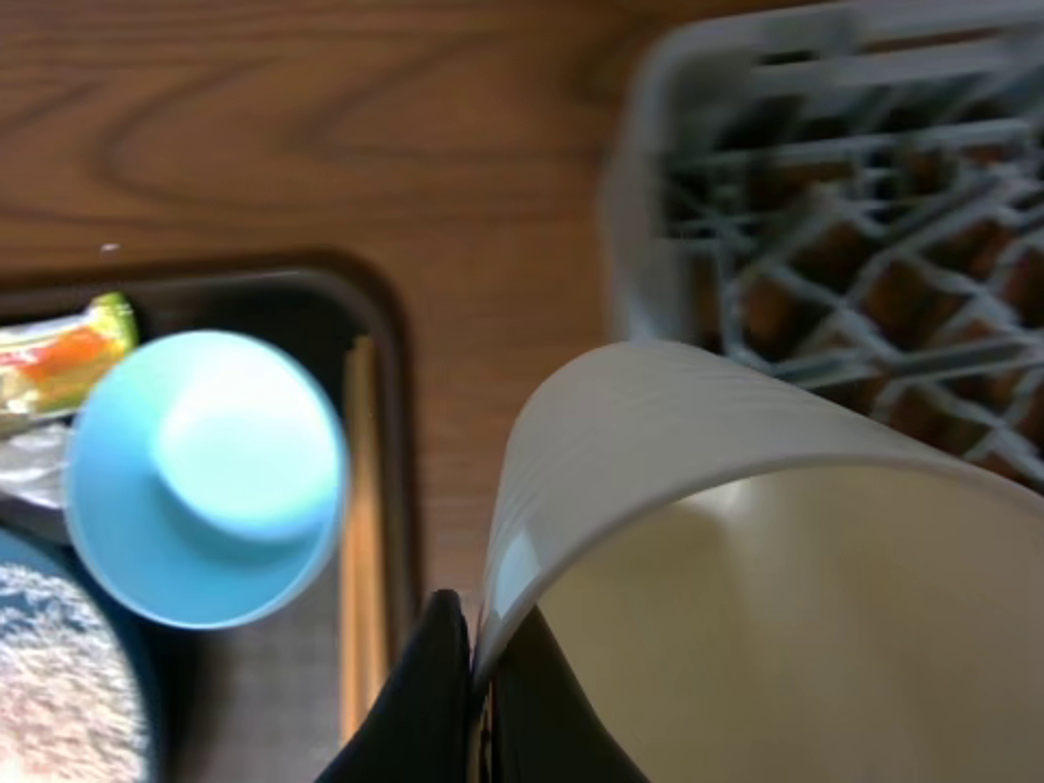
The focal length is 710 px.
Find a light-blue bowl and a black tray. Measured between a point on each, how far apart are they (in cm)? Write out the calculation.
Light-blue bowl: pixel (207, 444), depth ≈ 33.1 cm
Black tray: pixel (251, 688), depth ≈ 32.6 cm
Difference across the image ≈ 11.5 cm
Depth difference = 33.1 - 32.6 = 0.5 cm
Straight-line distance = √(difference across the image² + depth difference²) = √(11.5² + 0.5²) = 11.5 cm
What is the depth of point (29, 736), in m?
0.330
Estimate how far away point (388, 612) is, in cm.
31.7
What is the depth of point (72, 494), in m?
0.291
